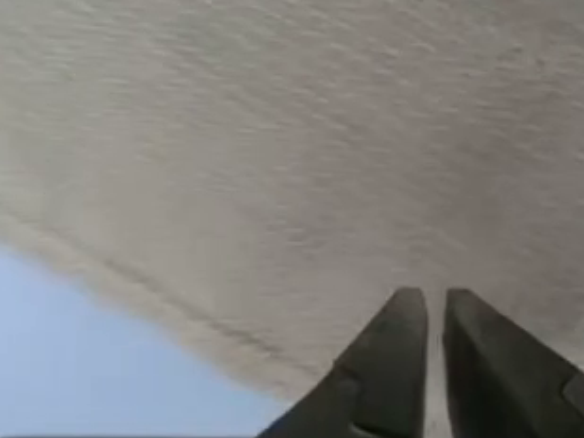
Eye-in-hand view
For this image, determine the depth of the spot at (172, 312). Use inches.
6.0 inches
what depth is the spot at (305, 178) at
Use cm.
11.9 centimetres
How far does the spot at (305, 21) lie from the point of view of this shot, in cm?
10.3 centimetres
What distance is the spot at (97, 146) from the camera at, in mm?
135 millimetres
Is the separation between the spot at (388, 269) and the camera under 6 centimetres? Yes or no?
No
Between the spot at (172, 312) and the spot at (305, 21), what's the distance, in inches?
3.2 inches
